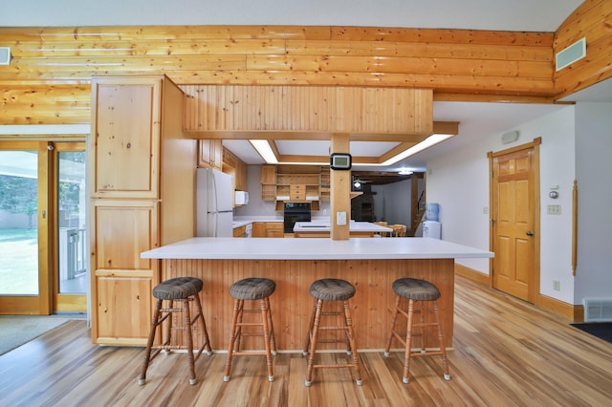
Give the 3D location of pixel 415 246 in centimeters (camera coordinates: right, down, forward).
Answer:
(98, 39, 210)

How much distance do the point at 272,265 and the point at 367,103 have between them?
6.16ft

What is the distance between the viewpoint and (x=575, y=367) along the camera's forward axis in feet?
6.29

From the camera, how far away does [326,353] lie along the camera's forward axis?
2.11m

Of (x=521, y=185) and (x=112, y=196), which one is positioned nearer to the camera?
(x=112, y=196)

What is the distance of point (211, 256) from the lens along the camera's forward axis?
1.75 meters

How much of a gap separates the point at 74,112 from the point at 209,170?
157 cm

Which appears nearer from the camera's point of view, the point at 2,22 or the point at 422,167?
the point at 2,22

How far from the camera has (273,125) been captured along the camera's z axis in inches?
94.9

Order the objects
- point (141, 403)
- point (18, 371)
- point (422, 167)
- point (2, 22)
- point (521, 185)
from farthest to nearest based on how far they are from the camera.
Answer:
1. point (422, 167)
2. point (521, 185)
3. point (2, 22)
4. point (18, 371)
5. point (141, 403)

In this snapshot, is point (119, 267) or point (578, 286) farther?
point (578, 286)

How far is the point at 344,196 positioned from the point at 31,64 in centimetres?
363

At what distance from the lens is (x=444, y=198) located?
5.07m

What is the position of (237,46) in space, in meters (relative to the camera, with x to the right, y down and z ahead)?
(-0.73, -1.67, 2.50)

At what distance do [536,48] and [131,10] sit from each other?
14.0 feet

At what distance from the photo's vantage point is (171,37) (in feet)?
8.21

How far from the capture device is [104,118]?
2.05 metres

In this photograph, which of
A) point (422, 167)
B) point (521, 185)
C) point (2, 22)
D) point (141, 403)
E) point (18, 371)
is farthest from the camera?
point (422, 167)

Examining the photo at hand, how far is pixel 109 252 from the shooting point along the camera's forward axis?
2.05 metres

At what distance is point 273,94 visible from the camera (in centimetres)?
243

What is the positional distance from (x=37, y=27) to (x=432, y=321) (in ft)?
16.3

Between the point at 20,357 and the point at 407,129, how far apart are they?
4.08 metres

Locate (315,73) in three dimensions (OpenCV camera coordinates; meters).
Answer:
(0.10, -1.38, 2.49)
